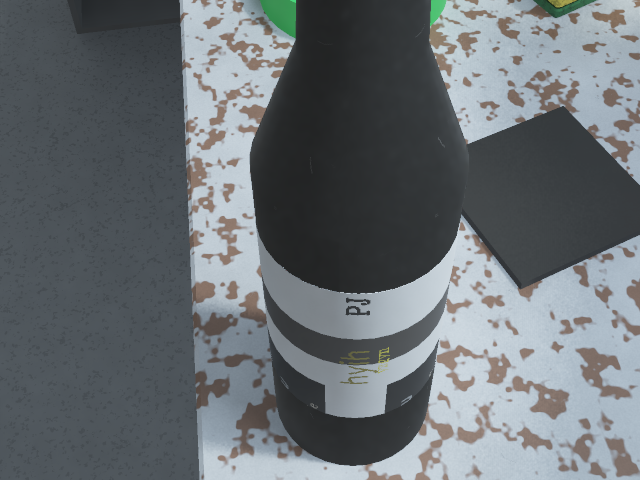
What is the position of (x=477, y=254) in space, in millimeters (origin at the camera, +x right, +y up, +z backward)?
(69, -6, -399)

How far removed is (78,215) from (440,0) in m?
1.188

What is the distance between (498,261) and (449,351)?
0.168 ft

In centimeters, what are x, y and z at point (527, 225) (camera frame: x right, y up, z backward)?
(9.2, 0.6, -40.2)

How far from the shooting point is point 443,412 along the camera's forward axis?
0.353 metres

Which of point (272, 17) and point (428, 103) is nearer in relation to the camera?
point (428, 103)

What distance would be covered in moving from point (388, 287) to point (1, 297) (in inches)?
52.53

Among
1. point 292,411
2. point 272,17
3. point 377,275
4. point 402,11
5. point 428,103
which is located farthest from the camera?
point 272,17

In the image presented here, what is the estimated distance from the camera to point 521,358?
1.203 ft

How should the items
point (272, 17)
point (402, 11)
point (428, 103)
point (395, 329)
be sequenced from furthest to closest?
point (272, 17) > point (395, 329) > point (428, 103) > point (402, 11)

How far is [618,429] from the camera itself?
0.347 metres

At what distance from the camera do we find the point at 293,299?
26.3 centimetres

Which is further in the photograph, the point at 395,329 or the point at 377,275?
the point at 395,329

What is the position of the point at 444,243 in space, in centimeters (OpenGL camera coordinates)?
(3.4, -0.1, -24.9)

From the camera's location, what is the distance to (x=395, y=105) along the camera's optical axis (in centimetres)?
21.1

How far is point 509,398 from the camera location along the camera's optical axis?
356 mm

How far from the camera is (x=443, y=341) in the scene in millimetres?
372

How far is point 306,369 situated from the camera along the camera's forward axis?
0.955ft

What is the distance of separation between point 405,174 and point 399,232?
0.053ft

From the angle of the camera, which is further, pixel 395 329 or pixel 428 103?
pixel 395 329

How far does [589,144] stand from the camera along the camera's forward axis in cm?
43.2

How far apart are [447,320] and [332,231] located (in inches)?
6.33
